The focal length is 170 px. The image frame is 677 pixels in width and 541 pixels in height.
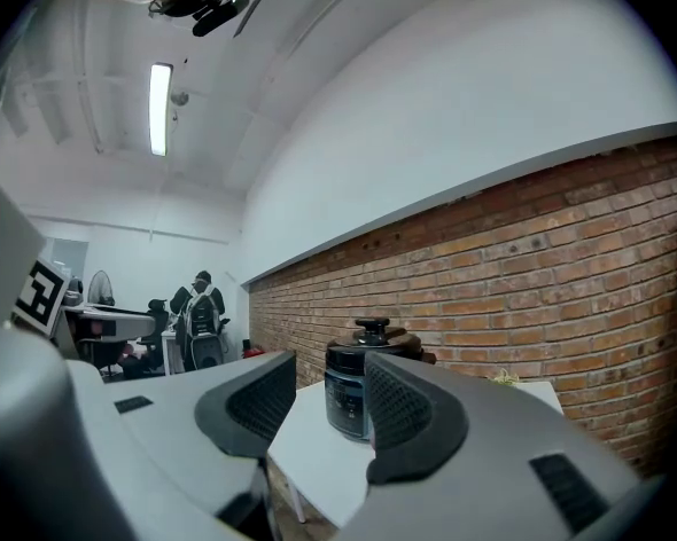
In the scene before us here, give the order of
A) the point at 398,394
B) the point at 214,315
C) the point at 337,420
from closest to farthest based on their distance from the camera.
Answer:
the point at 398,394 → the point at 337,420 → the point at 214,315

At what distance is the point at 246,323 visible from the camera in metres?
2.50

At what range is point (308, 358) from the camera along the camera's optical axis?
121.7 cm

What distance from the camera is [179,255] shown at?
81.19 inches

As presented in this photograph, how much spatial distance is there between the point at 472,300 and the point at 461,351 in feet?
0.62

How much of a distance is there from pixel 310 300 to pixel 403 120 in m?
1.22

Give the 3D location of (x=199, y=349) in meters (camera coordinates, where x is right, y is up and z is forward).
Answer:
(-1.342, -0.767, 1.316)

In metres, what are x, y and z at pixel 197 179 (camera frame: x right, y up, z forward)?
(-2.397, 1.575, 2.266)

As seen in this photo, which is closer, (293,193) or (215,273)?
(293,193)

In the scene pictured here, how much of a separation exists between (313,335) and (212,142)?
8.812 feet

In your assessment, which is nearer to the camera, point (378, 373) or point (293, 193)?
point (378, 373)

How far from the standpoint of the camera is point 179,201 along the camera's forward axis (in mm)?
2131

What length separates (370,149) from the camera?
0.76 metres

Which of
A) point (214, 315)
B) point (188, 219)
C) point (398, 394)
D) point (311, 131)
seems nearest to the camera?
point (398, 394)

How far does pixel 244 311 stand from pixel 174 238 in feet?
5.28

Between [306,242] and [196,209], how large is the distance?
103.50 inches

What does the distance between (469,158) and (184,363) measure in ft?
8.45

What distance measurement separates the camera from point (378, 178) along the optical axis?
2.369ft

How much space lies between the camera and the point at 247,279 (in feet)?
7.14

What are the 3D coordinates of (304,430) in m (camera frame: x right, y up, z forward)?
(-0.083, -0.414, 0.350)

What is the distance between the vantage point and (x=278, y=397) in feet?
0.26

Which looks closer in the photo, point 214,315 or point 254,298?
point 214,315

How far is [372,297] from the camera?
868 mm
